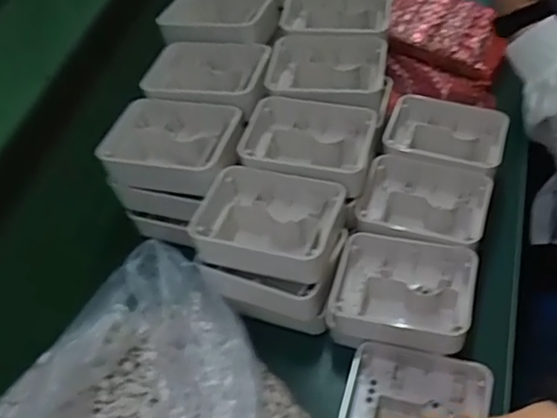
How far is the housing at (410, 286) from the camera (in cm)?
56.3
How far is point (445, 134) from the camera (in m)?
0.65
